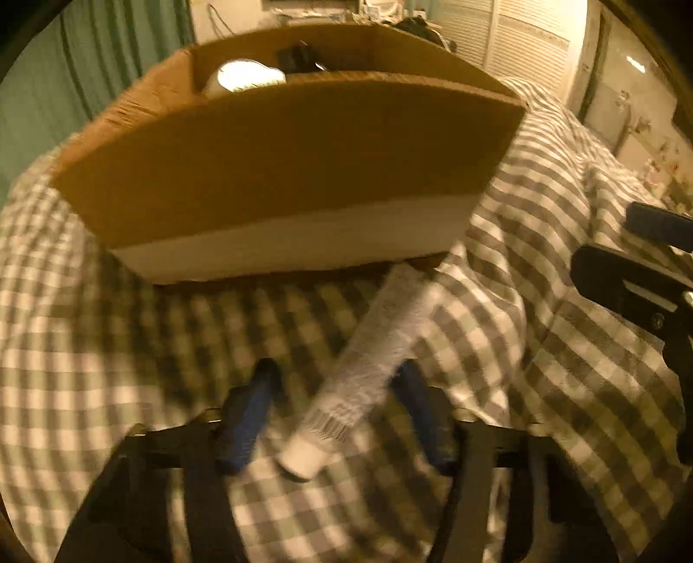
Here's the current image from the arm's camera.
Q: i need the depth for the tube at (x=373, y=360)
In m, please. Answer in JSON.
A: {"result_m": 0.112}
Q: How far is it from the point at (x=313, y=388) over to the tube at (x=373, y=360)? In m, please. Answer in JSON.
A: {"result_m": 0.029}
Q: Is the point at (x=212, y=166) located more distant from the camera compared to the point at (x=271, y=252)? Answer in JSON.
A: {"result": false}
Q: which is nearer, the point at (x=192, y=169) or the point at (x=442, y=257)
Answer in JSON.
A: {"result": "point at (x=192, y=169)"}
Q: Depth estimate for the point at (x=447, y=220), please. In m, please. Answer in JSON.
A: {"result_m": 0.098}
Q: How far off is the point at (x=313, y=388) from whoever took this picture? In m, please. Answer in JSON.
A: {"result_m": 0.113}
